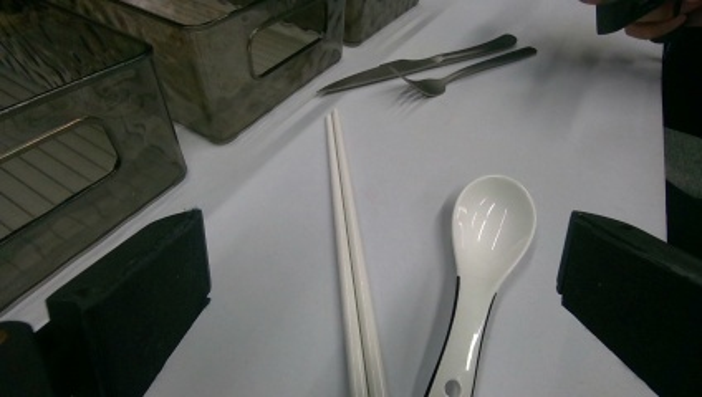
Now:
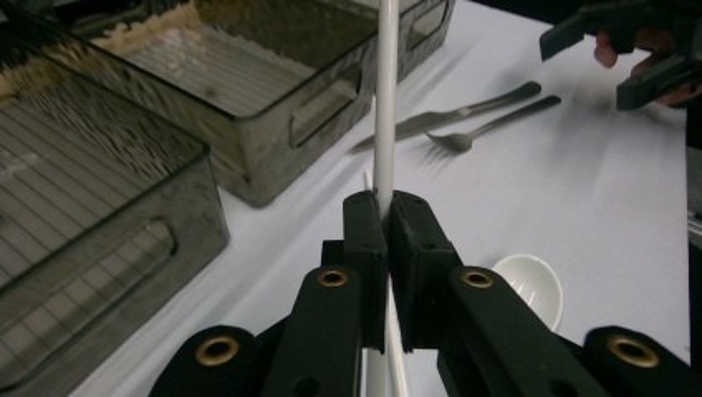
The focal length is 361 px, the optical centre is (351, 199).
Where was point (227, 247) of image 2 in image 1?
[184, 179]
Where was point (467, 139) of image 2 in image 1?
[441, 84]
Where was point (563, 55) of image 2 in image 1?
[542, 12]
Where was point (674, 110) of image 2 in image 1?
[651, 60]
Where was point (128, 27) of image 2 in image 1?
out of view
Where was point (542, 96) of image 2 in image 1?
[517, 47]
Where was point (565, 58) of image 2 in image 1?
[544, 15]
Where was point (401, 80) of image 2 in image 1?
[374, 33]
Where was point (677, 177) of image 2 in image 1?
[654, 118]
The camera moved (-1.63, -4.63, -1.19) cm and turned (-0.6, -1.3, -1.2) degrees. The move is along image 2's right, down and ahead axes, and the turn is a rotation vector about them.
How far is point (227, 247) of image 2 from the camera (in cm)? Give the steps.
Same point in image 1: (184, 179)
Lens distortion: small
With the camera's turn undone = (184, 179) rotated by (0.6, 1.3, 1.2) degrees = (194, 172)
Parallax in y = 172 - 247 = -75 px
Pixels from centre = 172 - 199 = -27 px
Depth = (focal length * move down - pixels from centre * move ahead) / parallax = (361 * (-4.63) - (-27) * (-1.19)) / (-75) = (-1671.43 - 32.13) / (-75) = -1703.56 / (-75) = 22.7 cm
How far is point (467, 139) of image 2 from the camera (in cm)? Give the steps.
Same point in image 1: (441, 84)
Lens distortion: small
With the camera's turn undone = (441, 84) rotated by (0.6, 1.3, 1.2) degrees = (453, 81)
Parallax in y = 81 - 139 = -58 px
Pixels from centre = 81 - 199 = -118 px
Depth = (focal length * move down - pixels from centre * move ahead) / parallax = (361 * (-4.63) - (-118) * (-1.19)) / (-58) = (-1671.43 - 140.42) / (-58) = -1811.85 / (-58) = 31.2 cm
